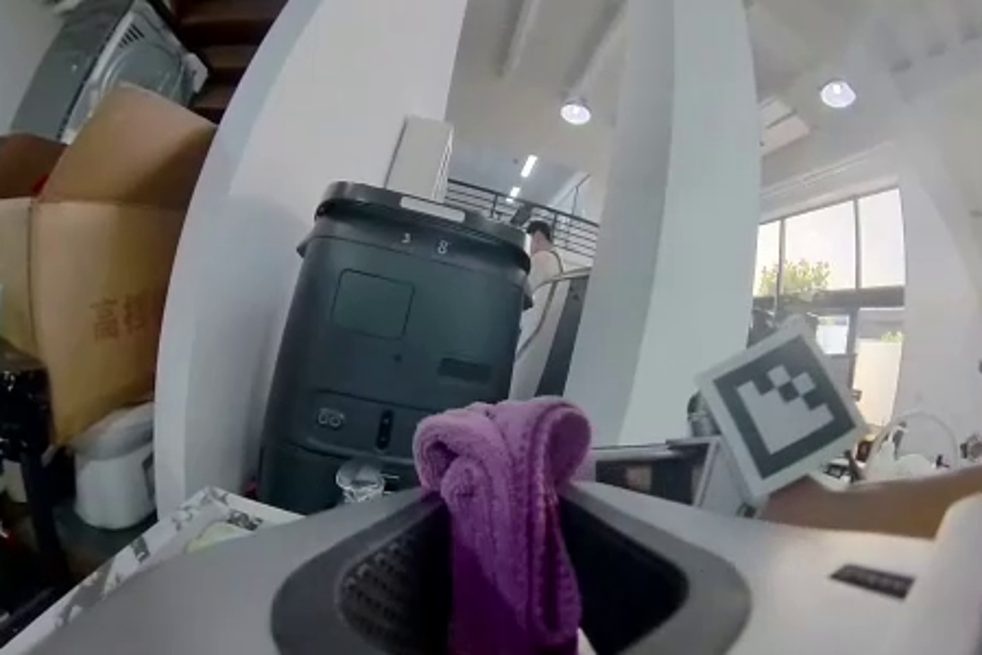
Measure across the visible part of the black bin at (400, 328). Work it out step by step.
True size ~ 52.3 cm
Edge pixels: (281, 338), (510, 384)
Size in the image = sqrt((510 - 281)**2 + (384 - 338)**2) = 234 px
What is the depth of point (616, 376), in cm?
49.1
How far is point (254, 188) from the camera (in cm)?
60.7
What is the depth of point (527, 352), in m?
1.132
